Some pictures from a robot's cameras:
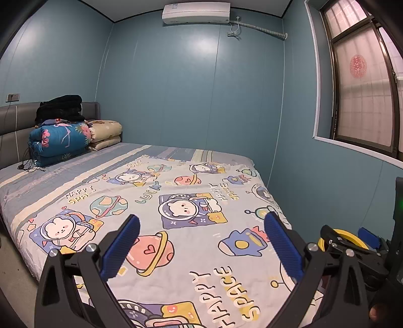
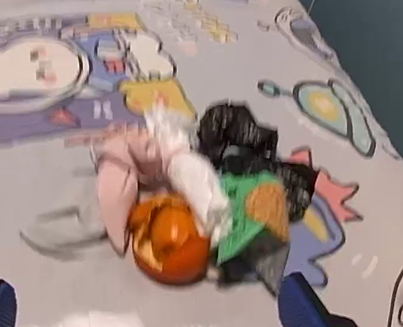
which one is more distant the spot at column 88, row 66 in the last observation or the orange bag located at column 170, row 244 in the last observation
the spot at column 88, row 66 in the last observation
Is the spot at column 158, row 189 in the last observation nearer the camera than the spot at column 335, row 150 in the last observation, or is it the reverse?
the spot at column 158, row 189 in the last observation
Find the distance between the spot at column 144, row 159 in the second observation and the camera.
0.3m
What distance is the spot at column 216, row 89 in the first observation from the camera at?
1.7m
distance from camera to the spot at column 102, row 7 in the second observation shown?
0.5m
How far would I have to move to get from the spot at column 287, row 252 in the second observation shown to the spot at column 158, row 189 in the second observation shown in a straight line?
0.1m
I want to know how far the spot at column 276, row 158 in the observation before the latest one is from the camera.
1.7m
